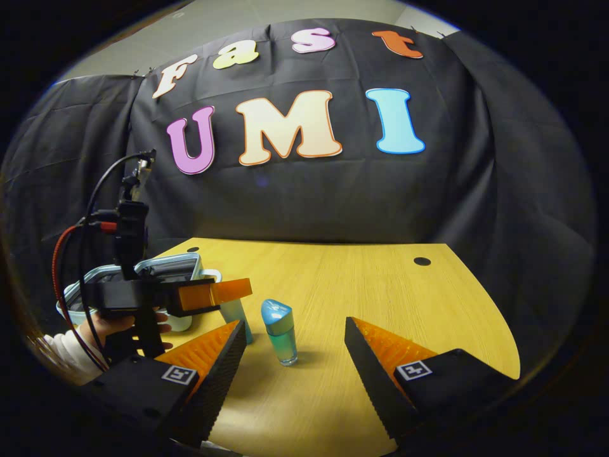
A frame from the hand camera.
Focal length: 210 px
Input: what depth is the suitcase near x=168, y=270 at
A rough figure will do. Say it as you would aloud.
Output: Fifty-five centimetres
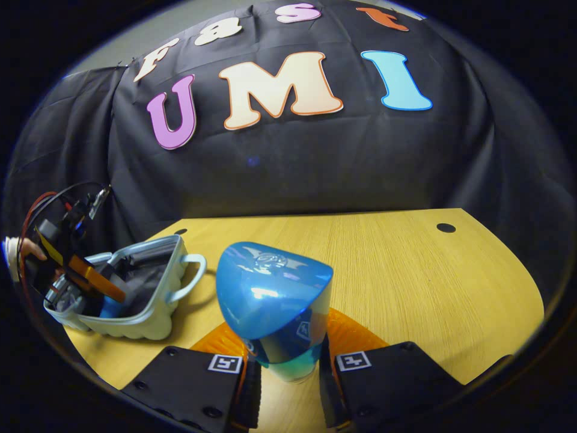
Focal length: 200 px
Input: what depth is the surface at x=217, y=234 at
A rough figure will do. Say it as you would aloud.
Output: Sixty-one centimetres
